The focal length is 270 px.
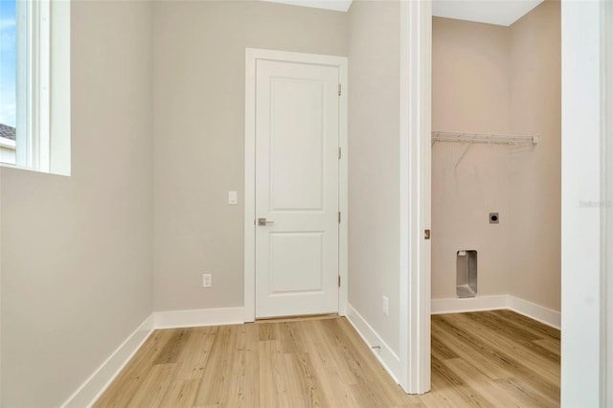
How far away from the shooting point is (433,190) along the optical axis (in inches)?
105

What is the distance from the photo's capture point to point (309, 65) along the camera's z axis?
256 cm

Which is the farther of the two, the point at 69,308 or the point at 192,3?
the point at 192,3

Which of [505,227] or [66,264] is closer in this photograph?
[66,264]

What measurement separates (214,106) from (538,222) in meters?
3.15

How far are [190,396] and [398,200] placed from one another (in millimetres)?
1604

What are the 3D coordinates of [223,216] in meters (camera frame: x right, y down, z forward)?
(-0.74, 0.12, 2.44)

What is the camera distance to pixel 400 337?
1.58m

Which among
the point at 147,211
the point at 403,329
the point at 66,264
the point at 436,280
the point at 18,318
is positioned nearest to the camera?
the point at 18,318

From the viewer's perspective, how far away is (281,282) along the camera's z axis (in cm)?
253

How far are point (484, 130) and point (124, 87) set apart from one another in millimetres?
3156

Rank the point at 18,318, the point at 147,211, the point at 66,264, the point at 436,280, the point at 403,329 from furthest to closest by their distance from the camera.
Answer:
the point at 436,280 → the point at 147,211 → the point at 403,329 → the point at 66,264 → the point at 18,318

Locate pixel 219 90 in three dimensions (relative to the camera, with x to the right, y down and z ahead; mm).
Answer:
(-773, -1012, 2426)

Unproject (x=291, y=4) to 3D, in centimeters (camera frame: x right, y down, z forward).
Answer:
(-14, -184, 251)

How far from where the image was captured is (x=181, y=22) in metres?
2.36

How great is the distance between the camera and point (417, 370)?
4.92 ft

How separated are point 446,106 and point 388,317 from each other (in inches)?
82.8

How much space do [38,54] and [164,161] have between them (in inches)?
44.9

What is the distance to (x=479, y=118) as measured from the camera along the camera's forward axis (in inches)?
108

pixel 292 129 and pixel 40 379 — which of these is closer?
pixel 40 379

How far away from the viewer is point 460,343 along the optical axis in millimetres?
2074

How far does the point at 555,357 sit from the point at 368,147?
1.93 meters

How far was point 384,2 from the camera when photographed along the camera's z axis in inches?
72.6
